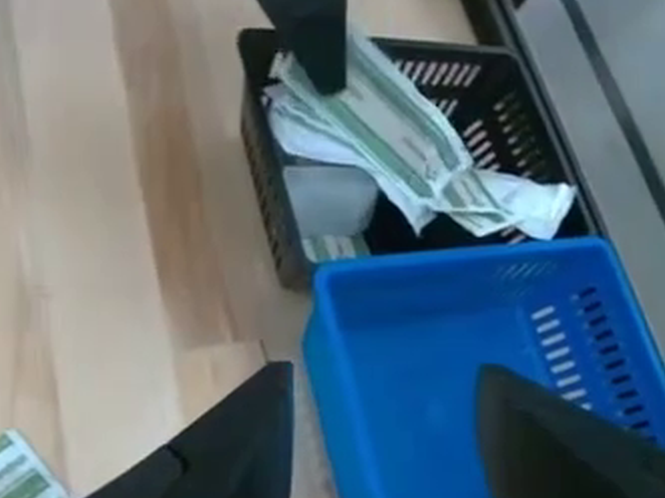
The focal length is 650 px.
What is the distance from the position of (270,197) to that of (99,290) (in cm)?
7.8

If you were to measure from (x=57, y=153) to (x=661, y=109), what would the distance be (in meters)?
2.258

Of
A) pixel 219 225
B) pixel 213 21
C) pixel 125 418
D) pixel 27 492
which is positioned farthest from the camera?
pixel 213 21

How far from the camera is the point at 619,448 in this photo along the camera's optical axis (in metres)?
0.073

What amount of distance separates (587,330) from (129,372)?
20.8 cm

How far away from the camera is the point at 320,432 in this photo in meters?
0.269

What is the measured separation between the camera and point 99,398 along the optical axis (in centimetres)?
24.0

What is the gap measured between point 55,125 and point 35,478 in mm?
147

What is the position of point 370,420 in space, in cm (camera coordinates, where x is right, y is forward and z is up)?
(1.6, 27.7, -7.4)

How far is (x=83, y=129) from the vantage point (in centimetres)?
28.6

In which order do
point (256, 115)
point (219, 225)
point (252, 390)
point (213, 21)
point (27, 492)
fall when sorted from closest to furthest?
point (252, 390)
point (27, 492)
point (256, 115)
point (219, 225)
point (213, 21)

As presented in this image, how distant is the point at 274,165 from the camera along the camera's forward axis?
0.844 ft

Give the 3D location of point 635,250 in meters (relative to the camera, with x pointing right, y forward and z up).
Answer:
(0.829, 1.790, -0.004)

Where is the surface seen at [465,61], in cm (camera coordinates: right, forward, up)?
(6.6, 33.3, 9.4)

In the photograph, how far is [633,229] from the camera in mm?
1826

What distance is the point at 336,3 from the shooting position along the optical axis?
0.245m

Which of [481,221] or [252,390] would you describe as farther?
[481,221]

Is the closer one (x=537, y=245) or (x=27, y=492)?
(x=27, y=492)

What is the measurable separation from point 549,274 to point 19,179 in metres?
0.237

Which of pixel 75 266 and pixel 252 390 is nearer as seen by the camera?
pixel 252 390

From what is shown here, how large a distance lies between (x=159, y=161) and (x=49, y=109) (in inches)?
2.02

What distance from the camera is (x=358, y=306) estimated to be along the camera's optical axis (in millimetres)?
270

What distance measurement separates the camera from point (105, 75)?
0.993 feet
